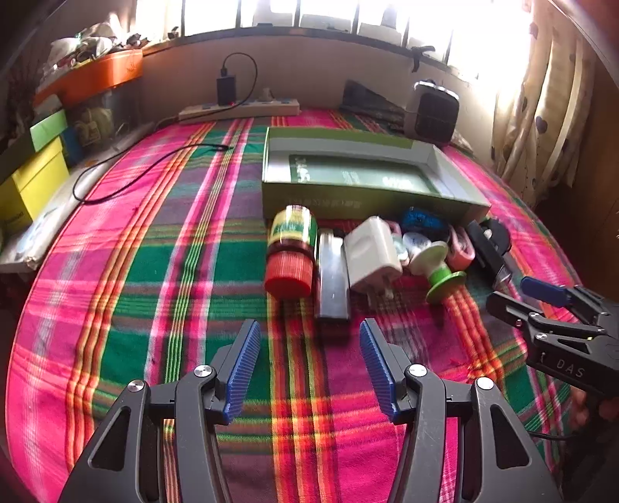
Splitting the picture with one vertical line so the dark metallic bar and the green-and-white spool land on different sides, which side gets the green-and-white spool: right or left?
right
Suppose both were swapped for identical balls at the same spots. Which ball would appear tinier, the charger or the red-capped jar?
the charger
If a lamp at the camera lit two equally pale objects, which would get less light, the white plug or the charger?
the charger
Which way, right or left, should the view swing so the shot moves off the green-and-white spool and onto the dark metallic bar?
left
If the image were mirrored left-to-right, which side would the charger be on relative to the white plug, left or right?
right
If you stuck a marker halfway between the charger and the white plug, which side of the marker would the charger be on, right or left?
left
